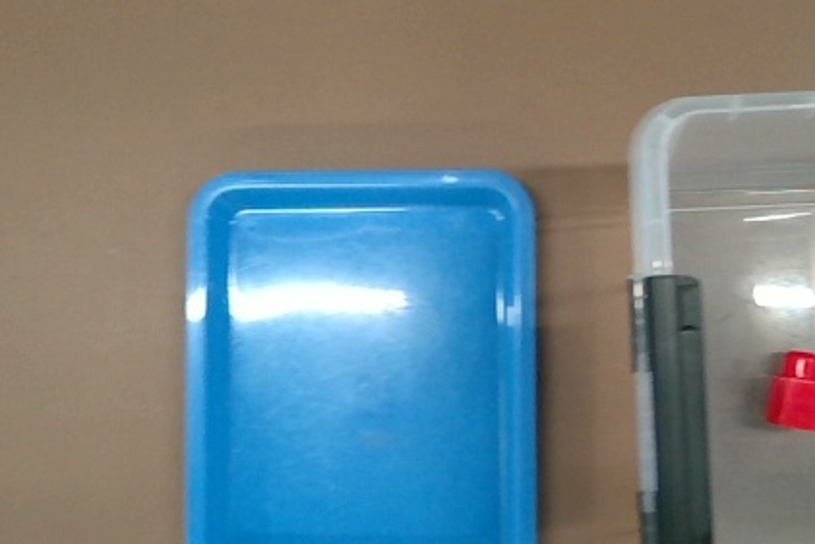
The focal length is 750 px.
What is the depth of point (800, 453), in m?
0.585
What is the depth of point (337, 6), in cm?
60.3
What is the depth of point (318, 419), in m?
0.594
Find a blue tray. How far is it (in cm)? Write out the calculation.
Pixel: (366, 393)
Opposite edges: (186, 392), (537, 392)
Apparent size = 537 - 186 = 351 px
True size ≈ 26.8 cm
Depth = focal length · true size / apparent size = 750 · 26.8 / 351 = 57.3 cm
